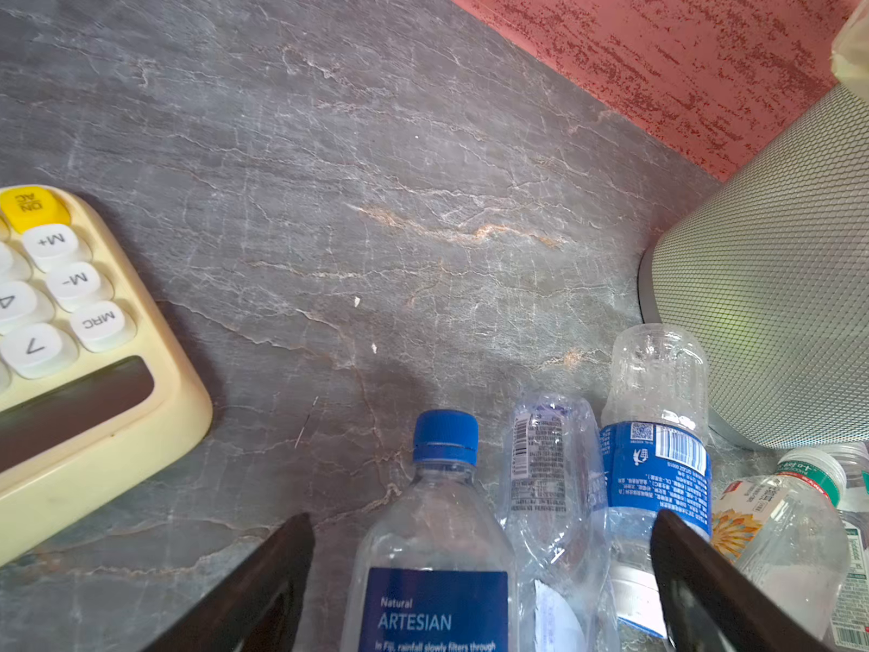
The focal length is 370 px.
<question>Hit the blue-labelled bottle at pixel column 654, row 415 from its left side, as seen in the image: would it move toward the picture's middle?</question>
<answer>no</answer>
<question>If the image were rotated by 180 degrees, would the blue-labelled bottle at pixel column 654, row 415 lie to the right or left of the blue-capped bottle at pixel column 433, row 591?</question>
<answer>left</answer>
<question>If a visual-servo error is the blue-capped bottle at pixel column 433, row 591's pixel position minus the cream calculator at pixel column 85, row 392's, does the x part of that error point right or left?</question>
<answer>right</answer>
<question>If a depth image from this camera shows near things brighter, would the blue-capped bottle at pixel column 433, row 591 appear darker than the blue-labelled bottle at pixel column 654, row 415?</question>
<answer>no</answer>
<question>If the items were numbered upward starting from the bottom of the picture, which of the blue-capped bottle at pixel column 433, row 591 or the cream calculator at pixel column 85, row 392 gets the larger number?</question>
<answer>the cream calculator</answer>
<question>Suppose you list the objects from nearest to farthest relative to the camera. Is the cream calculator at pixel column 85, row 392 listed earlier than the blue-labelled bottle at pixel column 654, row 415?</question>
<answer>yes</answer>
